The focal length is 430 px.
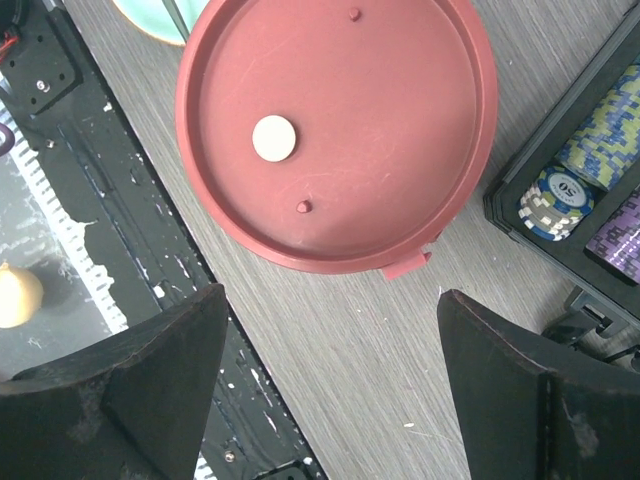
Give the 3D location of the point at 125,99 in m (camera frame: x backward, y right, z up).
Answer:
(-0.406, -0.178, 0.129)

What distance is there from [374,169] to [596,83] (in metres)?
0.172

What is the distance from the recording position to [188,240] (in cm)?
41.0

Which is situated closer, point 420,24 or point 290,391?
point 420,24

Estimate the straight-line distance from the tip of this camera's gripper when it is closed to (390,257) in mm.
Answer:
52

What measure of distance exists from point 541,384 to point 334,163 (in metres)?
0.145

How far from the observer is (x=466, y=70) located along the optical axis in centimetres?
17.8

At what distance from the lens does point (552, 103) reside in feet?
1.018

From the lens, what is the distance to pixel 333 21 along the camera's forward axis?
19.1 centimetres

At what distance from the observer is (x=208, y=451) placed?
43.2cm

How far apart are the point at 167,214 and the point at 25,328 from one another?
219 mm

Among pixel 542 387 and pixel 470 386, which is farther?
pixel 470 386

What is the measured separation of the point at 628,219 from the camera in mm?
254

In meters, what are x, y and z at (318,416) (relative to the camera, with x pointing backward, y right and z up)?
(-0.398, -0.001, -0.164)

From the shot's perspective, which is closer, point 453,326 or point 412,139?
point 453,326

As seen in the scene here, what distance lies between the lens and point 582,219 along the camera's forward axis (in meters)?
0.270

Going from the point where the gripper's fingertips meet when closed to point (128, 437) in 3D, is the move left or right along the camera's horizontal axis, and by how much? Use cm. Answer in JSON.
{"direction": "left", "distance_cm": 4.0}

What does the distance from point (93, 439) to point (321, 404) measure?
34.8 centimetres

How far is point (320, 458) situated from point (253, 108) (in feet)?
1.099

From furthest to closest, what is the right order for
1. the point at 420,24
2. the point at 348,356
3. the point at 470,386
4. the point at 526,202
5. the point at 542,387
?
the point at 348,356, the point at 526,202, the point at 420,24, the point at 470,386, the point at 542,387

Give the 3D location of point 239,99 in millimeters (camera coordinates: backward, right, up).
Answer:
(-207, -38, 66)

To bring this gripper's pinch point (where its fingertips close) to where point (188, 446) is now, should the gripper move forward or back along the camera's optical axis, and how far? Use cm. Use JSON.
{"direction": "back", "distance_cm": 3.6}

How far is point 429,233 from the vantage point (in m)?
0.186

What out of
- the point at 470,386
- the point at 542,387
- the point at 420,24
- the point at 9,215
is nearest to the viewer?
the point at 542,387

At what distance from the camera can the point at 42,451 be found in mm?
60

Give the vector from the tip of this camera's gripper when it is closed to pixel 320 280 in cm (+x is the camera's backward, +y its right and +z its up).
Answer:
(-23.0, -0.3, -1.6)

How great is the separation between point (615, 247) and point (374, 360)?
0.206m
